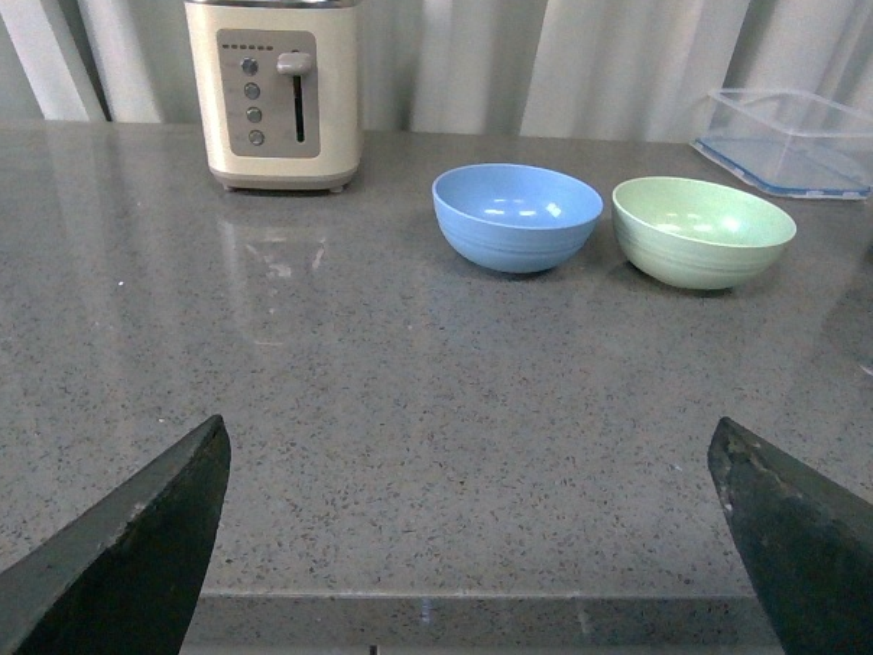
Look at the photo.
The along-axis distance from the fingertips to the blue bowl at [528, 213] works out to 40.3 cm.
To reach the blue bowl at [528, 213], the hand has to go right.
Judging by eye, the green bowl at [710, 253] is 39.6 cm from the camera.
Aligning the TCP with the green bowl at [710, 253] requires a shift to the right.
